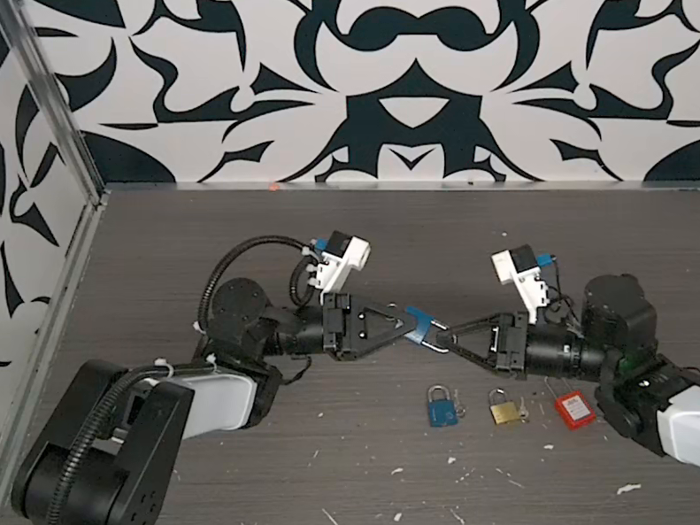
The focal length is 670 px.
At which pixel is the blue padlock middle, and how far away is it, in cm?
(443, 412), 95.0 cm
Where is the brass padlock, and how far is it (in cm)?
(503, 410), 96.4 cm
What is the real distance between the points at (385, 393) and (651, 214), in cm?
63.7
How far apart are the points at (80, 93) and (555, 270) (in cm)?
84.4
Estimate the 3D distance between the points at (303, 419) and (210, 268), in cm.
35.0
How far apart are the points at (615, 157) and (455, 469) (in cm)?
67.5
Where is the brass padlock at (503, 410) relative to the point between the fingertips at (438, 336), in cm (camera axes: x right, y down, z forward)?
11.0, 12.9, 19.8
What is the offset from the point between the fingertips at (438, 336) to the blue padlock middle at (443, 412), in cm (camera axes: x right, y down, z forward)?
2.3, 12.8, 18.5
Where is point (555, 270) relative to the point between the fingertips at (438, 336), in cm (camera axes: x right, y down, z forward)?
13.0, -7.6, -1.2
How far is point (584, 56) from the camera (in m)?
1.09
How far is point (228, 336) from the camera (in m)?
0.68
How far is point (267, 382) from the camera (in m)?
0.74
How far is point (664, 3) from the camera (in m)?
1.02
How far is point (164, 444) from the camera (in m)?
0.51
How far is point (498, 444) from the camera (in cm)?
93.4
